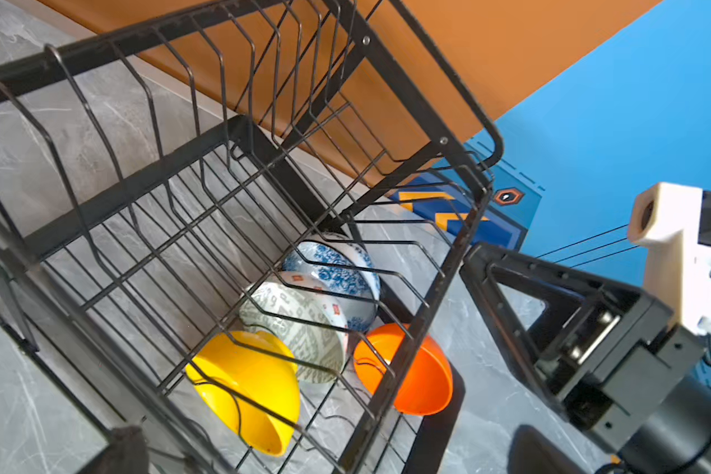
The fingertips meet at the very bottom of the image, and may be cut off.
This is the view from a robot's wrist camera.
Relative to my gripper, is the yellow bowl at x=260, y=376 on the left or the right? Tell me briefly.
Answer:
Left, that's it.
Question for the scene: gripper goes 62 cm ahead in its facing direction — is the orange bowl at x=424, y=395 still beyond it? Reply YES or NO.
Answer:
NO.
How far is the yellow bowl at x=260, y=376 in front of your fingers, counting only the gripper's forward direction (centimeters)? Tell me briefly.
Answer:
16.0 cm more.
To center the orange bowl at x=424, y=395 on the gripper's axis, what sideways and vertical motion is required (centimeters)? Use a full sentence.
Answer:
It's 11.2 cm right and 26.3 cm down in the gripper's frame.
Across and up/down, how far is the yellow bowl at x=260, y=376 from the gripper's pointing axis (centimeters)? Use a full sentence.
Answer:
It's 5.3 cm left and 14.2 cm down in the gripper's frame.
